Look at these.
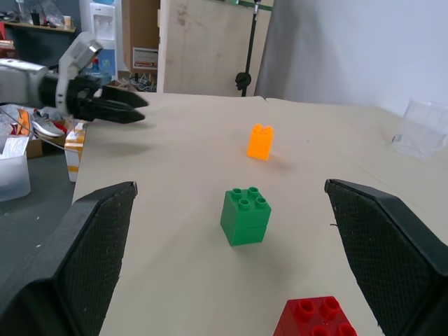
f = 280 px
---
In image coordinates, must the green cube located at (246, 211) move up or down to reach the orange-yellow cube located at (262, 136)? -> up
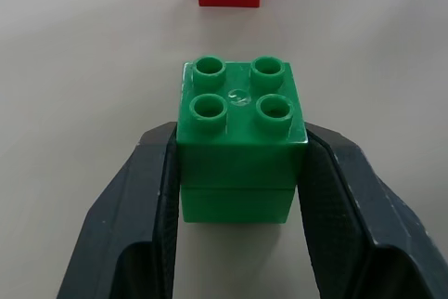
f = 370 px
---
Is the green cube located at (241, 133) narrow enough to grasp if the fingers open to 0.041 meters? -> Yep
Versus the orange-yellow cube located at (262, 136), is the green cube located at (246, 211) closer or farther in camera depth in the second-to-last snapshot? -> closer
